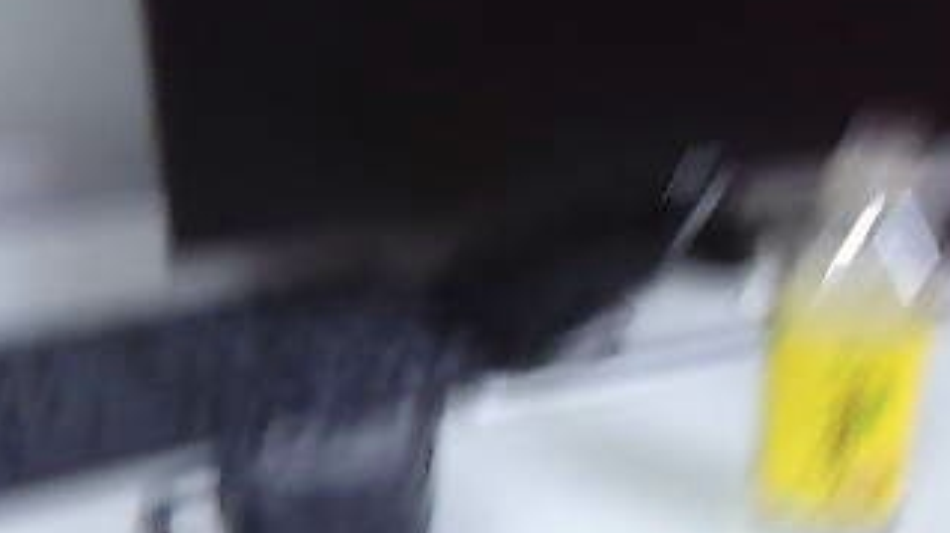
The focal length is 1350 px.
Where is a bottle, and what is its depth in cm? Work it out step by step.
Location: (850, 334)
Edges: (776, 314), (929, 340)
Size in the image = sqrt((929 - 776)^2 + (340 - 314)^2) = 155 px
True size: about 5.5 cm
Depth = focal length * true size / size in the image = 1350 * 5.5 / 155 = 47.9 cm
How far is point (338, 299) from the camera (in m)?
0.705
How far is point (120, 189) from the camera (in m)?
0.680
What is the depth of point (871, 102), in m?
0.703
